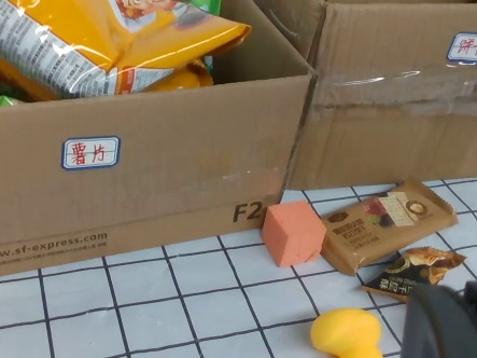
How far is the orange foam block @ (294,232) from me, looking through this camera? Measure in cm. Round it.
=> Depth: 51 cm.
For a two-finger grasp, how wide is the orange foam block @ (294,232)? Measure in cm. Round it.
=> I'd put it at 5 cm.
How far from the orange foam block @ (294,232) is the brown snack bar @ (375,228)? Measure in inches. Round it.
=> roughly 3 in
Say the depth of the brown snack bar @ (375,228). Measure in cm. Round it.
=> 55 cm.
